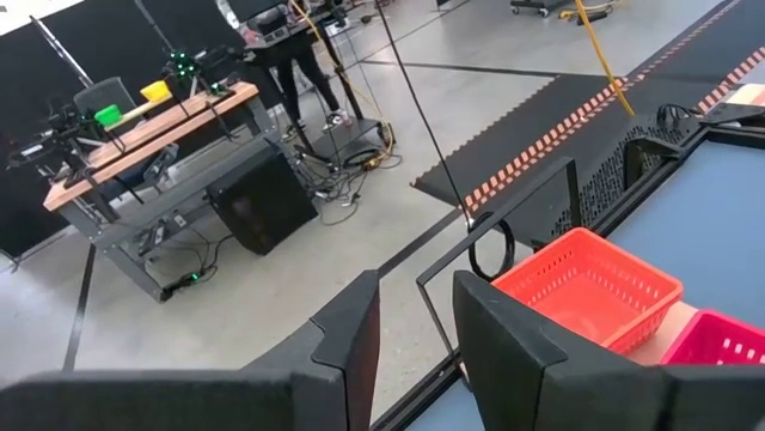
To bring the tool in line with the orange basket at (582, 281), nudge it right.
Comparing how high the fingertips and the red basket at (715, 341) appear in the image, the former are higher.
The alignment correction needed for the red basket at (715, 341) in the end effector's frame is 0.241 m to the right and 0.132 m down.
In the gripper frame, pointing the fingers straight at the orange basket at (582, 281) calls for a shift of 0.194 m to the right and 0.143 m down.
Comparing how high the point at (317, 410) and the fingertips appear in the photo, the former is lower.
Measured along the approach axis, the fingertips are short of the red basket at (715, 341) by 0.147 m.
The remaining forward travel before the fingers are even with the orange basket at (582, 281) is 0.258 m.
